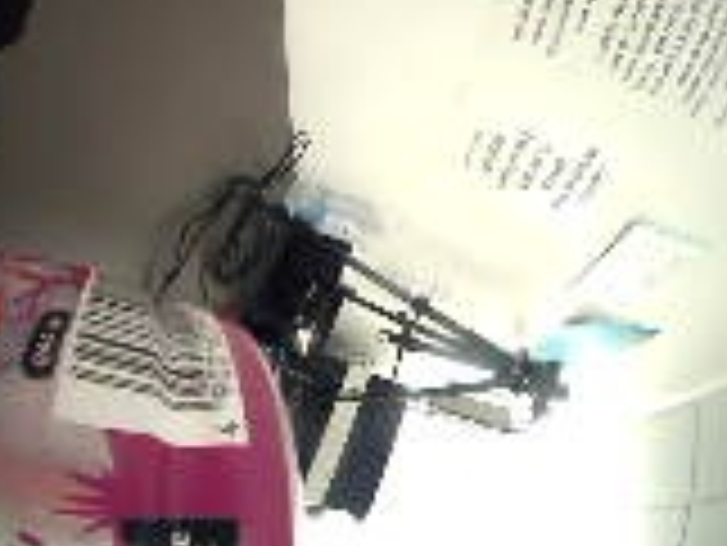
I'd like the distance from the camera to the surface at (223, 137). 0.392 meters.
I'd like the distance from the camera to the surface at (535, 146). 0.453 meters.
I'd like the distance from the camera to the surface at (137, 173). 0.271 meters.
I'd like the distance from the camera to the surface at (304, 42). 0.426 meters.
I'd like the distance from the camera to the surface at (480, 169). 0.519 meters.
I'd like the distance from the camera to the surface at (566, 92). 0.368 meters.
